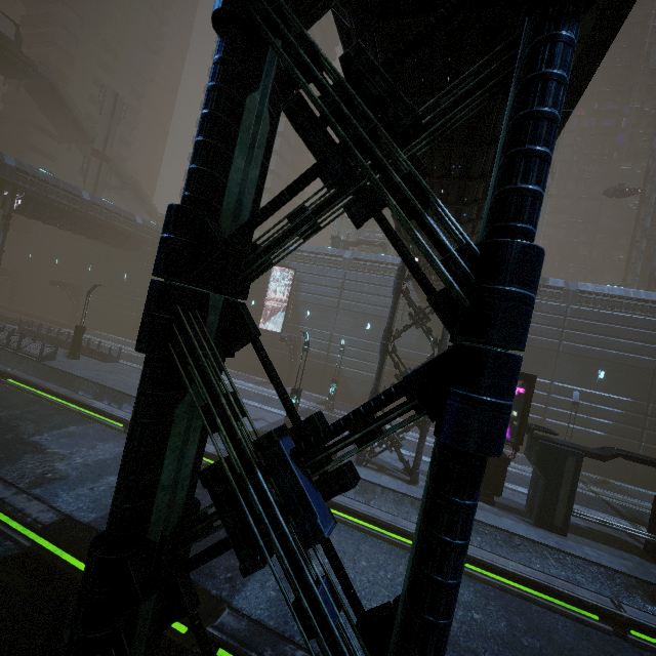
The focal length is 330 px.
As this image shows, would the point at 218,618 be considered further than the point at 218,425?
Yes

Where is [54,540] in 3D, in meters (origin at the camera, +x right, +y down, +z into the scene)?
(-6.63, 5.16, 7.96)

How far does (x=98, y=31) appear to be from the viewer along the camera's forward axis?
5200cm

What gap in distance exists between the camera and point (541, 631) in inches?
368

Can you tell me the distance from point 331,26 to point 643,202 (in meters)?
57.4

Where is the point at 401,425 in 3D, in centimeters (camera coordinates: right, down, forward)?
(65, 86, 289)

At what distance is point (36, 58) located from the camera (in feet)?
157

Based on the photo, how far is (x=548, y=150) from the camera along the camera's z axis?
6.79 ft

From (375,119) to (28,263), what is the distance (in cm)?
5975

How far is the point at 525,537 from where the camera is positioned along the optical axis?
12398 millimetres

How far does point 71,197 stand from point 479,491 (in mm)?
39671

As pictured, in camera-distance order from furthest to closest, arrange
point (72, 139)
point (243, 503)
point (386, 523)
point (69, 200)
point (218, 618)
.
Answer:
point (72, 139), point (69, 200), point (386, 523), point (218, 618), point (243, 503)

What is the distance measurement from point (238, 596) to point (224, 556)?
57.3 inches

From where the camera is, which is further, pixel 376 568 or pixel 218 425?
pixel 376 568

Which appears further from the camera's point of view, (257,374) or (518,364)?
(257,374)

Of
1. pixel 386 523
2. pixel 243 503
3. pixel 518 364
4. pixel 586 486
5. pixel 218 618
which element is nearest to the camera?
pixel 518 364

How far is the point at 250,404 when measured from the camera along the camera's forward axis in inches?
877

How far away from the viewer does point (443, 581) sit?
2.02 meters

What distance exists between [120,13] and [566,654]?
86.6m

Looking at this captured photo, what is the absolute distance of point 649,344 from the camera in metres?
23.4

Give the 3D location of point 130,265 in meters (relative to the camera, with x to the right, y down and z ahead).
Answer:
(-23.40, -7.36, 38.91)

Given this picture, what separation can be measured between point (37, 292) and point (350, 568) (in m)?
52.9

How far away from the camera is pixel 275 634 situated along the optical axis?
6715 mm
